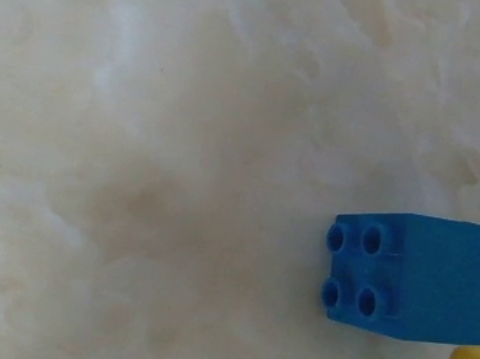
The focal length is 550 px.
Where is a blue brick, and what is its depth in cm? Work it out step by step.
Location: (426, 282)
Endpoints: (417, 340), (428, 217)
Size in pixels = sqrt((428 - 417)^2 + (340 - 217)^2) = 123 px
Physical size: about 3.1 cm
Depth = focal length * physical size / size in pixels = 550 * 3.1 / 123 = 13.9 cm
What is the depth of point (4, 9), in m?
0.143
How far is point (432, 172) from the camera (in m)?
0.179
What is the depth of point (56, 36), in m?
0.147
